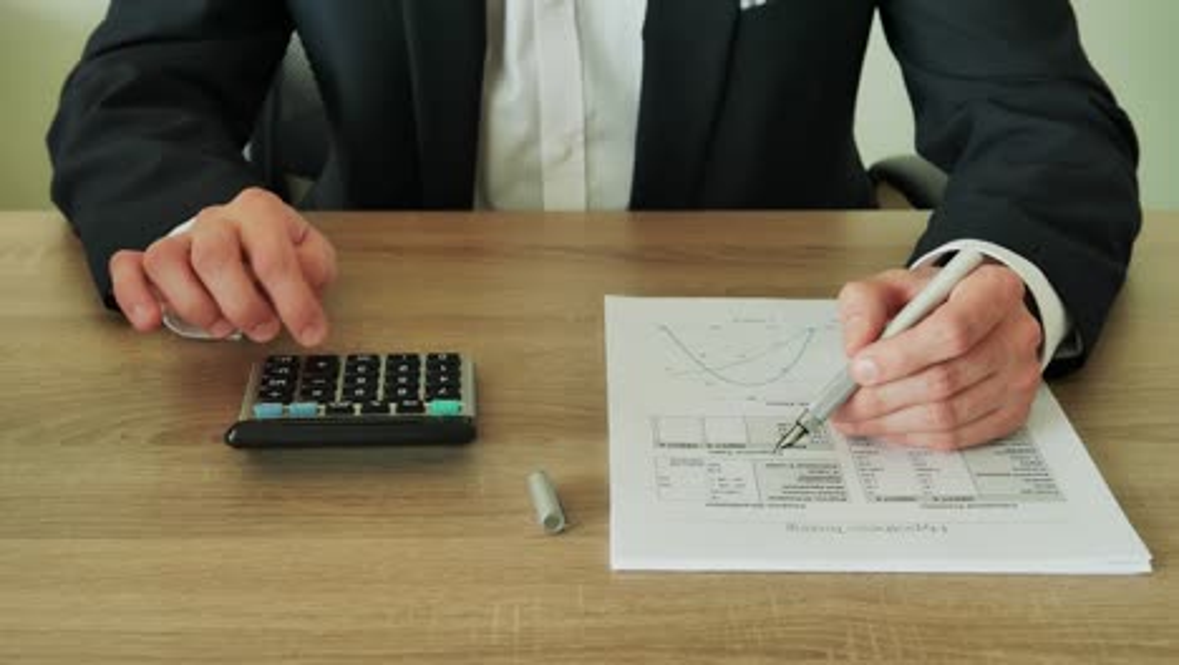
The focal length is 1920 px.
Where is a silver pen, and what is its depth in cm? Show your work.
Location: (890, 331)
Edges: (777, 452), (973, 250)
Apparent span = √((973 − 777)² + (452 − 250)²) = 281 px
Physical span ≈ 11.6 cm
Distance = focal length × physical span ÷ apparent span = 1920 × 11.6 ÷ 281 = 79.3 cm
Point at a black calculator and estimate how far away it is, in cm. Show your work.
Location: (356, 401)
Edges: (243, 406), (474, 394)
Apparent span = √((474 − 243)² + (406 − 394)²) = 231 px
Physical span ≈ 9.6 cm
Distance = focal length × physical span ÷ apparent span = 1920 × 9.6 ÷ 231 = 79.8 cm
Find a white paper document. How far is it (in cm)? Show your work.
Location: (827, 479)
Edges: (610, 404), (1150, 555)
Apparent span = √((1150 − 610)² + (555 − 404)²) = 561 px
Physical span ≈ 22.3 cm
Distance = focal length × physical span ÷ apparent span = 1920 × 22.3 ÷ 561 = 76.3 cm
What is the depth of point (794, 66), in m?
1.103
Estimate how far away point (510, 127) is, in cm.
112.7
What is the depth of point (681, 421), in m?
0.800
